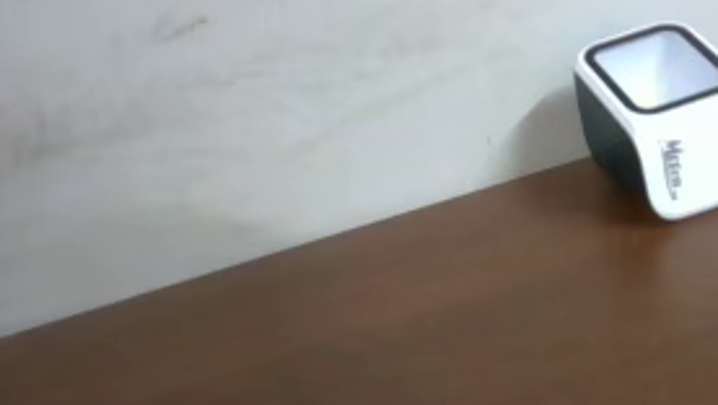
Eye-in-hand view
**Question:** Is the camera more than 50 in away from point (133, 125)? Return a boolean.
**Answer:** False

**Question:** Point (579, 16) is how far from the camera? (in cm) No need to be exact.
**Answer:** 60 cm, roughly.

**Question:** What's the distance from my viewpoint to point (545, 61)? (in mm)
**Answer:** About 613 mm from the camera.

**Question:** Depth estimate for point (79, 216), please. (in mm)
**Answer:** That's 622 mm.

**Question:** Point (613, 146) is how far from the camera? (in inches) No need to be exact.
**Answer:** It's 21 in away.

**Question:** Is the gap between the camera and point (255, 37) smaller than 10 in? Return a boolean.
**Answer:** False

